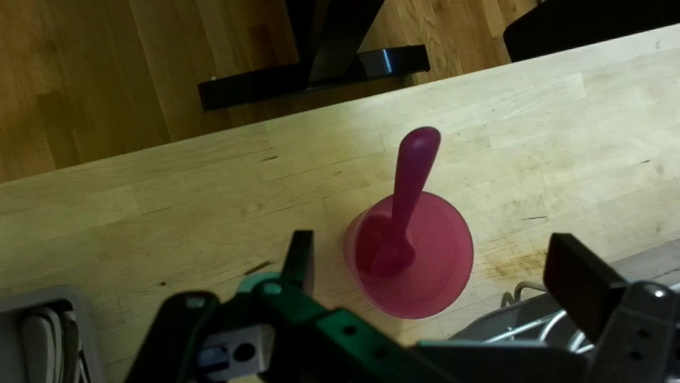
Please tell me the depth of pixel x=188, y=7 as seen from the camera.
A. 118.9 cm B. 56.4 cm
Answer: A.
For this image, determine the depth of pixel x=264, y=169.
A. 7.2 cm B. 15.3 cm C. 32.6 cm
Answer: C.
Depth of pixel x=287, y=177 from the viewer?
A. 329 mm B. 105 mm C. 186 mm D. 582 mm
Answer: A.
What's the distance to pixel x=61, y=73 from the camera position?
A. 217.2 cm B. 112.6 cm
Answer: B.
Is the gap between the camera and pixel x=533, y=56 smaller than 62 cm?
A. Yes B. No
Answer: B.
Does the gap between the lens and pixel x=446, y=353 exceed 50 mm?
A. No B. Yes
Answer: B.
